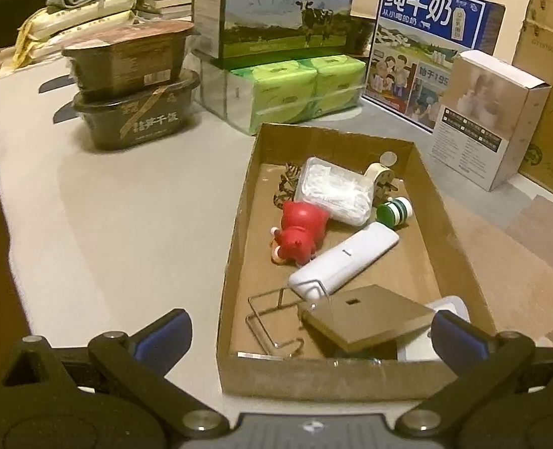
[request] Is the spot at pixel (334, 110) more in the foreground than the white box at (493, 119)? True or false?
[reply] False.
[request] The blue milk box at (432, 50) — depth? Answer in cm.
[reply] About 57.6 centimetres.
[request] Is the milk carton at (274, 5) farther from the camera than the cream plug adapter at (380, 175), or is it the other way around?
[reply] The milk carton.
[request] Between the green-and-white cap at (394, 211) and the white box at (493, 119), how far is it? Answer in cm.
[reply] About 23.2 centimetres.
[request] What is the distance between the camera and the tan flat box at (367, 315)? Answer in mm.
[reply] About 287 millimetres.
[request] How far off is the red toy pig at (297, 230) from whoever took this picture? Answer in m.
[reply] About 0.369 metres.
